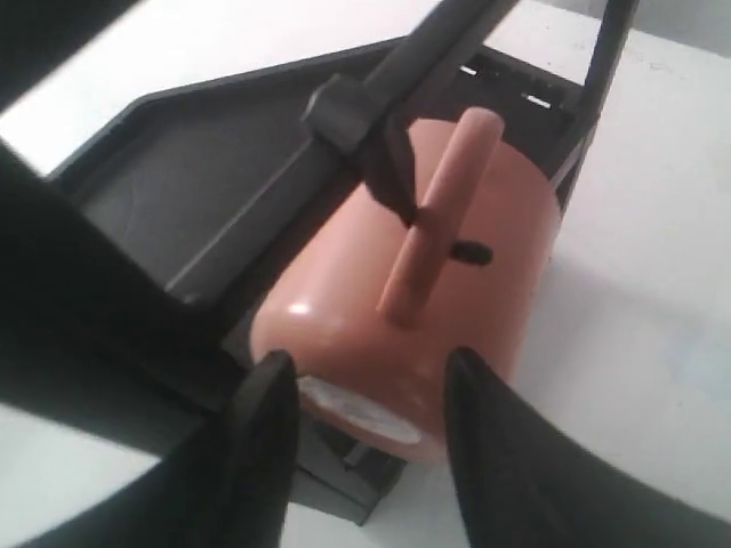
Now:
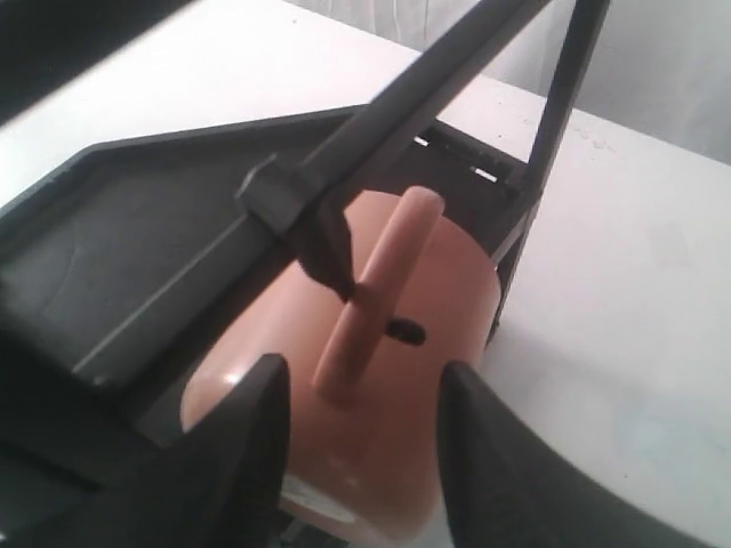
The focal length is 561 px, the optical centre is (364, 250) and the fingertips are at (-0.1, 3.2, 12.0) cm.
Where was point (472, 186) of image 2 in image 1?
[525, 113]
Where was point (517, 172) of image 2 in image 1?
[573, 96]
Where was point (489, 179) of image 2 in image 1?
[542, 106]
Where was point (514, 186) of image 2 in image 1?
[570, 111]
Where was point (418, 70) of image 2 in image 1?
out of view
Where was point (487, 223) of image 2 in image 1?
[543, 149]
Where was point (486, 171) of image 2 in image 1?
[538, 98]
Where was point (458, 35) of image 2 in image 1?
out of view
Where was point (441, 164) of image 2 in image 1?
[491, 93]
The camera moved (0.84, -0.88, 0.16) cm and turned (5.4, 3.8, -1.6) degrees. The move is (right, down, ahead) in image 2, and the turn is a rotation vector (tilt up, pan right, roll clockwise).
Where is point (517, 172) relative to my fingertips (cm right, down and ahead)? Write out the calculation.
Match in image 1: (573, 96)
Lens distortion: small, but the parallax is too slight for a reliable depth
Depth by eye ≈ 30.6 cm
Right of the camera = (x - centre x) * depth / focal length = (517 - 364) * 30.6 / 561 = 8.3 cm
Down from the camera = (y - centre y) * depth / focal length = (172 - 250) * 30.6 / 561 = -4.3 cm
From the fingertips = (right, down, depth) - fingertips = (8.3, -4.3, 30.6) - (-0.1, 3.2, 12.0) = (8.4, -7.5, 18.6) cm
Between the fingers? no
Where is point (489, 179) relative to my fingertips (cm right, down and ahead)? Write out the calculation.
Match in image 1: (542, 106)
Lens distortion: small, but the parallax is too slight for a reliable depth
Depth by eye ≈ 30.8 cm
Right of the camera = (x - centre x) * depth / focal length = (489 - 364) * 30.8 / 561 = 6.9 cm
Down from the camera = (y - centre y) * depth / focal length = (179 - 250) * 30.8 / 561 = -3.9 cm
From the fingertips = (right, down, depth) - fingertips = (6.9, -3.9, 30.8) - (-0.1, 3.2, 12.0) = (7.0, -7.1, 18.8) cm
Between the fingers? no
